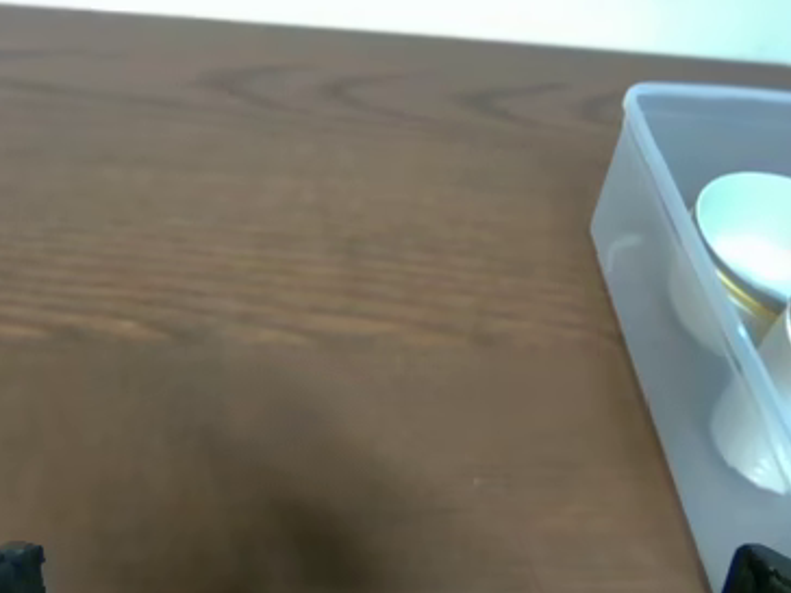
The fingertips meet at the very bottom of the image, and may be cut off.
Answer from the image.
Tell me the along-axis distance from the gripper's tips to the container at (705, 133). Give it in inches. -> 13.7 inches.
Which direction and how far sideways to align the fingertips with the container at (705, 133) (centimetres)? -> 19.4 centimetres right.
